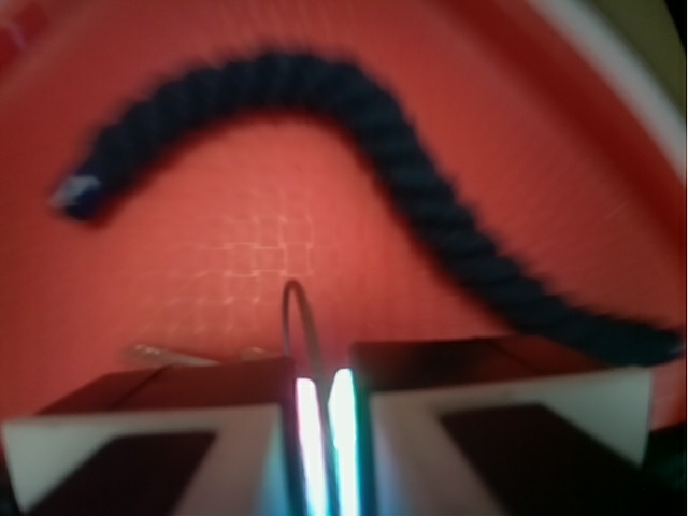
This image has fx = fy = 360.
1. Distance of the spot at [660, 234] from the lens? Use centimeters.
12.2 centimeters.
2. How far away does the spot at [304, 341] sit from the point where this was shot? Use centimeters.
10.9 centimeters.
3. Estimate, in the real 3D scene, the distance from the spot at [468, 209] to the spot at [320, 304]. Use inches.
2.1 inches.
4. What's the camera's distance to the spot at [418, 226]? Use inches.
4.3 inches.
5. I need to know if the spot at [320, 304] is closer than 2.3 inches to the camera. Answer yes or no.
No.
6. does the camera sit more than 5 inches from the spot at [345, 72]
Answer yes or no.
No.
